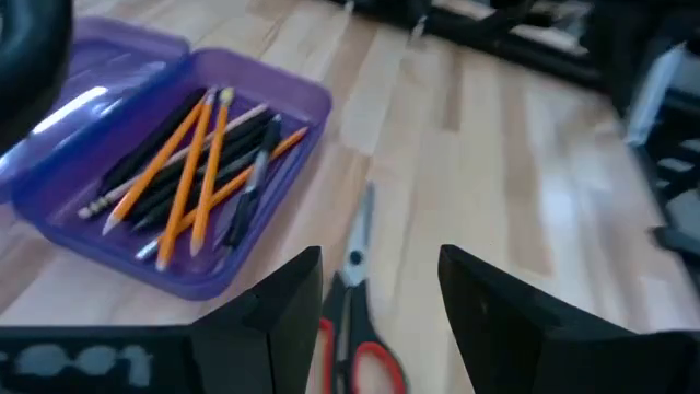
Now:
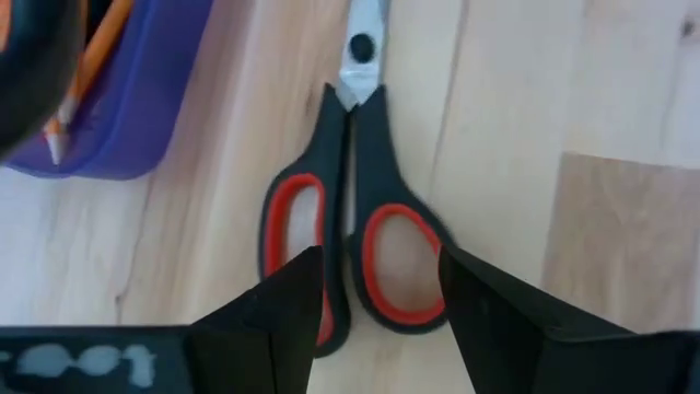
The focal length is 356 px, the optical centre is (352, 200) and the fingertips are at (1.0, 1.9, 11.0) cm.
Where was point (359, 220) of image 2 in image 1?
[350, 351]
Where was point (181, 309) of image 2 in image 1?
out of view
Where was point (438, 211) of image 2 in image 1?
[389, 353]
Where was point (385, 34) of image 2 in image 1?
[366, 253]
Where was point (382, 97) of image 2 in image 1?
[364, 284]
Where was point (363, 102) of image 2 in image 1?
[355, 285]
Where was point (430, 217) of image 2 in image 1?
[389, 353]
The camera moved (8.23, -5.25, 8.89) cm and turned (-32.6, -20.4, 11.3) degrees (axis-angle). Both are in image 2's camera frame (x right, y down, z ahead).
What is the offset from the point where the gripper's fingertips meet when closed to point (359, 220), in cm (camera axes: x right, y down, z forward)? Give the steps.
Same point in image 1: (350, 351)
Lens distortion: small
Without the rotation = (350, 351) rotated by (32.6, 20.4, -11.3) degrees = (491, 126)
Parallax in x = 491 - 359 = 132 px
Pixels from centre = 491 - 352 = 139 px
Depth = (focal length · move right - pixels from centre · move ahead) / parallax = (356 · 8.23 - 139 · 8.89) / 132 = (2929.88 - 1235.71) / 132 = 1694.17 / 132 = 12.8 cm
Right of the camera = (x - centre x) · depth / focal length = (359 - 352) · 12.8 / 356 = 0.3 cm
Down from the camera = (y - centre y) · depth / focal length = (220 - 200) · 12.8 / 356 = 0.7 cm
From the fingertips = (right, down, depth) - fingertips = (0.3, 0.7, 12.8) - (1.0, 1.9, 11.0) = (-0.7, -1.2, 1.8) cm
Between the fingers? no
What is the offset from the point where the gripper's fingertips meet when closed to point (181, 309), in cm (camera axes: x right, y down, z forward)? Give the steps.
Same point in image 1: out of view, so can't triangulate
Depth by eye ≈ 14.8 cm
Right of the camera = (x - centre x) · depth / focal length = (181 - 352) · 14.8 / 356 = -7.1 cm
Down from the camera = (y - centre y) · depth / focal length = (309 - 200) · 14.8 / 356 = 4.5 cm
From the fingertips = (right, down, depth) - fingertips = (-7.1, 4.5, 14.8) - (1.0, 1.9, 11.0) = (-8.1, 2.6, 3.8) cm
Between the fingers? no
